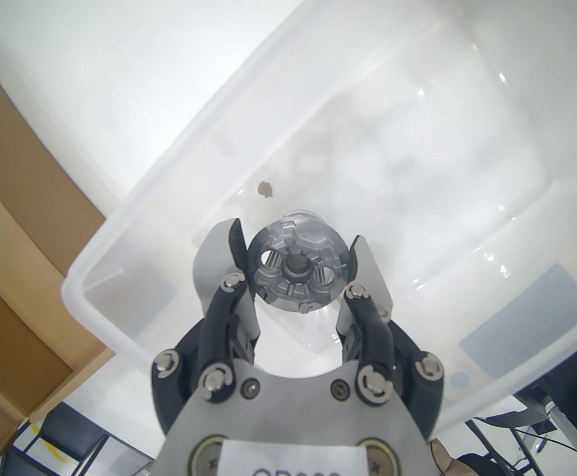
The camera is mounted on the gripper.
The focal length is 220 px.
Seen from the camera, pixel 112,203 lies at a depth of 18 cm.
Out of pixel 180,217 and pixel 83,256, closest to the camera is pixel 83,256.
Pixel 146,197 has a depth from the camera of 18 cm.
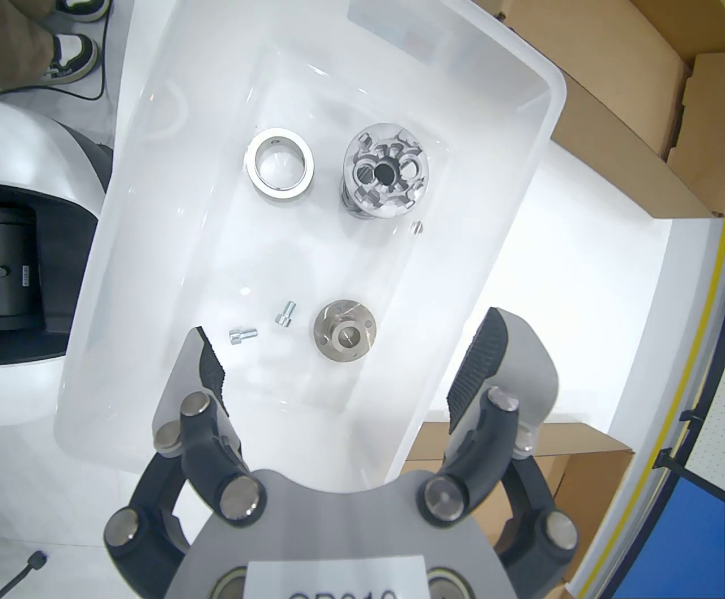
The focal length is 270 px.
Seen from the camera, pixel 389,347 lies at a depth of 25 cm.
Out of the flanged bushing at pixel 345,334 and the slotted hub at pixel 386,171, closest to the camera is the slotted hub.
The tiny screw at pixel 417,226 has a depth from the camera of 25 cm.
